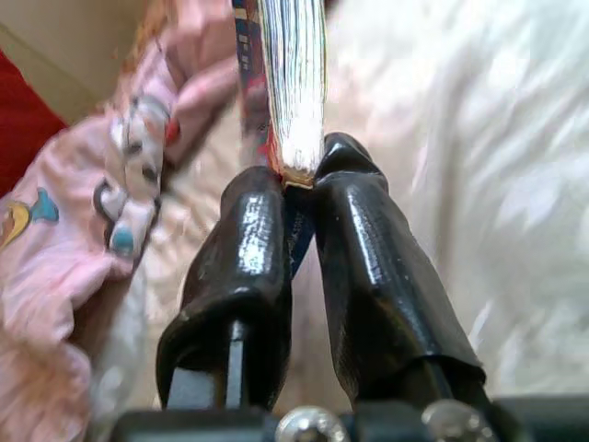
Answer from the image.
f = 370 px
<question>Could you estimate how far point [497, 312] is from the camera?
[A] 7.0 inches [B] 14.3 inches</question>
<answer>A</answer>
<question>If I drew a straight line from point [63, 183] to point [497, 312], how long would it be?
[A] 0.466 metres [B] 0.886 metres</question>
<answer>A</answer>
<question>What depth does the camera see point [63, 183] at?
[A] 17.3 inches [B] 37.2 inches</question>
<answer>A</answer>
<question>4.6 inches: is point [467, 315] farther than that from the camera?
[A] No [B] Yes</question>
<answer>B</answer>
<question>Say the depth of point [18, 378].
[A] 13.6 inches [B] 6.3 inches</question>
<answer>A</answer>
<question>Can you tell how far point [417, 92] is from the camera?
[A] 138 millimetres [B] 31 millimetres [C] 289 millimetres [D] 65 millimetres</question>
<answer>C</answer>
